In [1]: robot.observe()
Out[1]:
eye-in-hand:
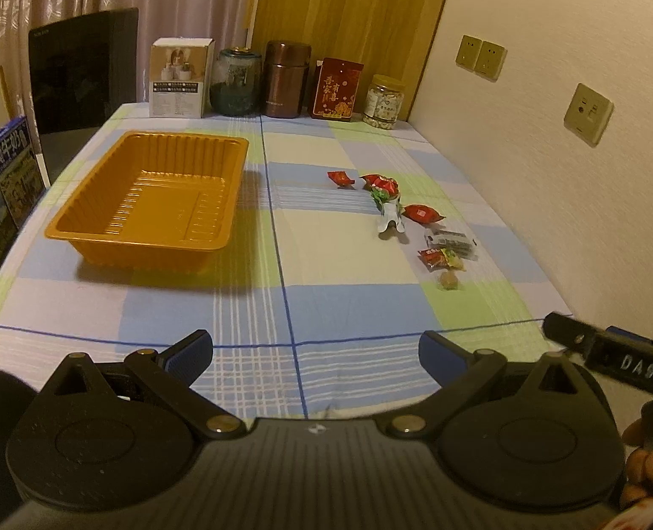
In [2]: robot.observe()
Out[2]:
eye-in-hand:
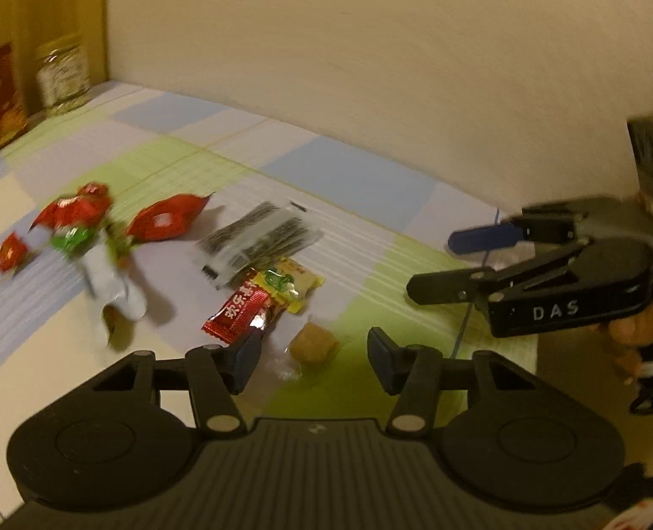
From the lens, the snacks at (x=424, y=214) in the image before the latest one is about 49.1 cm away.
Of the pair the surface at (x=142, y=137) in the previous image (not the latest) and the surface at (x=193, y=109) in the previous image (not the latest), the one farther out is the surface at (x=193, y=109) in the previous image (not the latest).
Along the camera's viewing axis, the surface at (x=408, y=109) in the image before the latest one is 89.3 cm out.
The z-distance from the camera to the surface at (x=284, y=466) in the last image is 5.0 cm.
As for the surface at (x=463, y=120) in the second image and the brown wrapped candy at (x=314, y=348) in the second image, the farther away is the surface at (x=463, y=120) in the second image.
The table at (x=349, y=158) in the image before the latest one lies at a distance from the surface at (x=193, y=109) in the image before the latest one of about 38.4 cm.
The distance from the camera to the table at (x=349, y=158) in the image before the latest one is 63.3 cm.
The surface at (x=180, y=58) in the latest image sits 38.3 cm from the camera.
